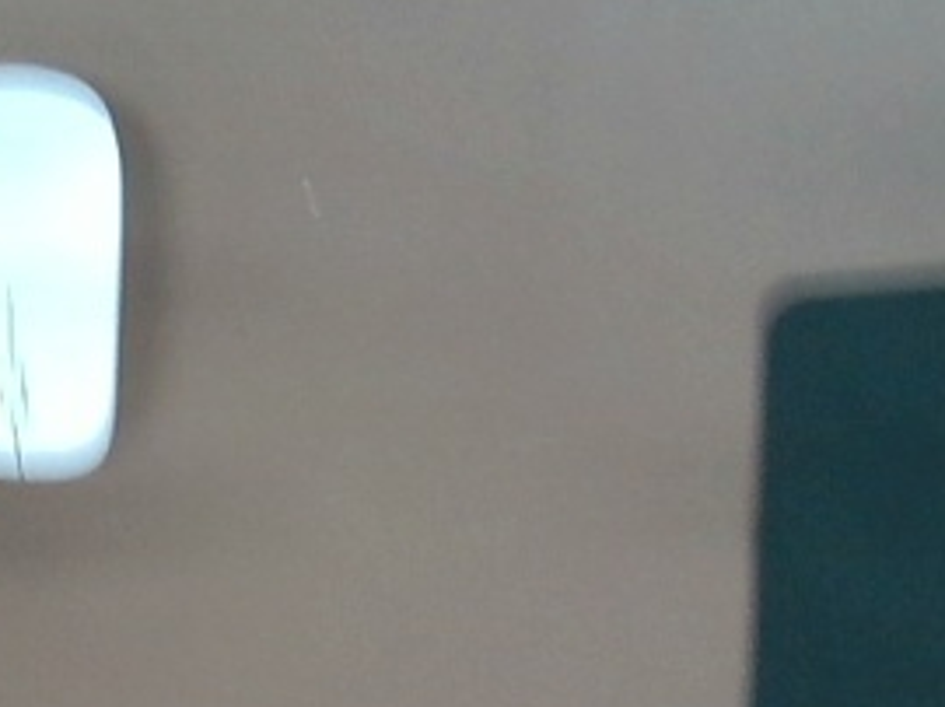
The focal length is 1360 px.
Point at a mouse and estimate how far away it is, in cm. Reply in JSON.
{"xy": [19, 159], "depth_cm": 37.1}
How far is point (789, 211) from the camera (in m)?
0.40
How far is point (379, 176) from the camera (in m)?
0.39
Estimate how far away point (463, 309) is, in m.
0.40
